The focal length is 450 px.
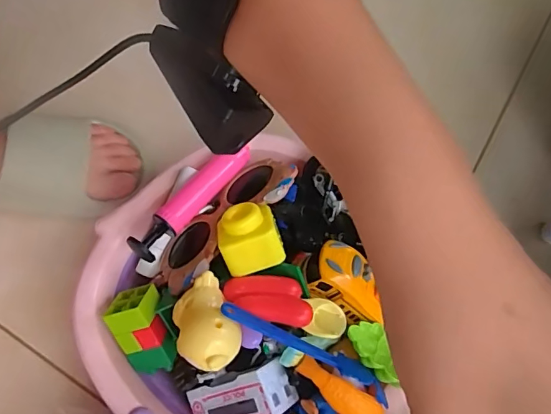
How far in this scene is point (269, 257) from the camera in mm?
337

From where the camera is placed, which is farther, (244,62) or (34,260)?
(34,260)

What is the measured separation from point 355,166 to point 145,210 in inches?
11.24

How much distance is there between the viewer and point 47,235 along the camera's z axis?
1.494 ft

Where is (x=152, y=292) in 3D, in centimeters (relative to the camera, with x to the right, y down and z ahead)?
(-9.6, 6.7, 35.3)

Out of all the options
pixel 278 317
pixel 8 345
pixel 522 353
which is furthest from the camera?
pixel 8 345

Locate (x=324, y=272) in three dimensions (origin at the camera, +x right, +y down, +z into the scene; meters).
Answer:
(0.036, 0.048, 0.337)

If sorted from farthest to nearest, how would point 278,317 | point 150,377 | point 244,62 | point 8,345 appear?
point 8,345
point 150,377
point 278,317
point 244,62

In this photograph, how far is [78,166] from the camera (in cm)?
46.1

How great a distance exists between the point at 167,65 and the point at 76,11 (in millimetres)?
558

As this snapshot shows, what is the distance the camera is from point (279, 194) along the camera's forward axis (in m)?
0.353

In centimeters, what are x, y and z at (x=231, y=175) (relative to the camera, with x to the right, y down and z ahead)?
(-3.7, -2.7, 38.3)

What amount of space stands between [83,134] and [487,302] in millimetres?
448

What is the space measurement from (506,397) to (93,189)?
42.4 cm

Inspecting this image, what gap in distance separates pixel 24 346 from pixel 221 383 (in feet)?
0.725

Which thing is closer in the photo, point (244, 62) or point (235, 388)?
point (244, 62)

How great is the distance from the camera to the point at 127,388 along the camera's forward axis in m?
0.336

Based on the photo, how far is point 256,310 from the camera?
323mm

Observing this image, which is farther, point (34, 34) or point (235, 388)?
point (34, 34)

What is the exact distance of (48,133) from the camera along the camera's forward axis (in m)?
0.461

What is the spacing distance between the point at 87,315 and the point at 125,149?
19.5cm

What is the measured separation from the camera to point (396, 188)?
131mm

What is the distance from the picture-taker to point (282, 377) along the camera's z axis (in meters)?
0.334
